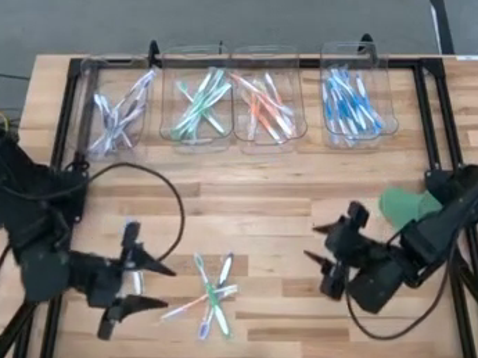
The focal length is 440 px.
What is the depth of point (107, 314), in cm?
70.0
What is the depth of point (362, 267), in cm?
77.4
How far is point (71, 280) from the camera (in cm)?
67.6
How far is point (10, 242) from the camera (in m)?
0.676
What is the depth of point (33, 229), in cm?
67.9
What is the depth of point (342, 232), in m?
0.759
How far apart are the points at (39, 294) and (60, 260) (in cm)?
5.0
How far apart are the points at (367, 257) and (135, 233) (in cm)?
39.5
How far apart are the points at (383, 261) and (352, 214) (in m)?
0.122
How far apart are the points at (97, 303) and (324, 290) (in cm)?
37.8
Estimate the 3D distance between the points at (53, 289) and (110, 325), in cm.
12.8
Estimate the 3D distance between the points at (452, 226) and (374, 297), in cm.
16.1
